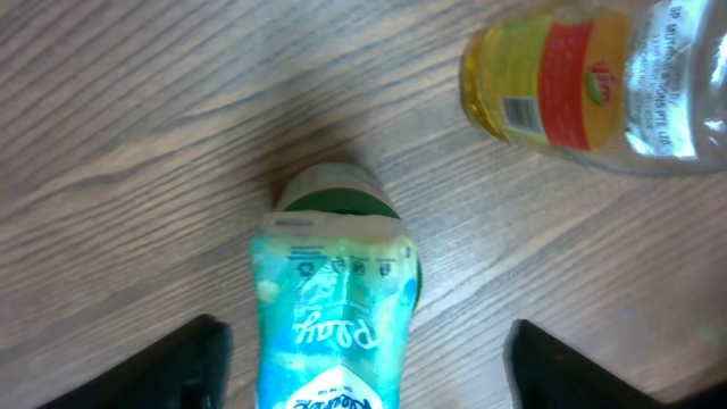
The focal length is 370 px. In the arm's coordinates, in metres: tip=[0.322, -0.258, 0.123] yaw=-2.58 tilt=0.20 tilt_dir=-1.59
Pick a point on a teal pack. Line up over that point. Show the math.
Teal pack: at (334, 260)
Going straight down, the gripper lands at: (354, 295)
Offset right in the picture ≈ -0.006 m
Offset up in the picture ≈ 0.011 m
Picture right, in the arm's axes = (cos(yaw), sin(yaw)) = (cos(-2.58), sin(-2.58)) = (-0.846, -0.533)
Picture up, in the arm's axes = (-sin(yaw), cos(yaw)) = (0.533, -0.846)
Move = offset right × picture right + offset up × picture up = -0.006 × (-0.846, -0.533) + 0.011 × (0.533, -0.846) = (0.011, -0.006) m
Target = tip + move = (0.322, -0.258) + (0.011, -0.006) = (0.333, -0.264) m
Length of the move = √(0.011² + (-0.006)²) = 0.013 m
Already lined up (within 0.02 m)? 0.013 < 0.02, so yes
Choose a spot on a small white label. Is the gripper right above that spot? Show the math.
Small white label: at (662, 47)
Going straight down, the gripper lands at: (354, 295)
Offset right in the picture ≈ 0.072 m
Offset up in the picture ≈ 0.072 m
Picture right, in the arm's axes = (cos(yaw), sin(yaw)) = (cos(-2.58), sin(-2.58)) = (-0.846, -0.533)
Picture up, in the arm's axes = (-sin(yaw), cos(yaw)) = (0.533, -0.846)
Move = offset right × picture right + offset up × picture up = 0.072 × (-0.846, -0.533) + 0.072 × (0.533, -0.846) = (-0.023, -0.099) m
Target = tip + move = (0.322, -0.258) + (-0.023, -0.099) = (0.299, -0.357) m
Length of the move = √((-0.023)² + (-0.099)²) = 0.102 m
Lined up (within 0.02 m)? 0.102 ≥ 0.02, so no
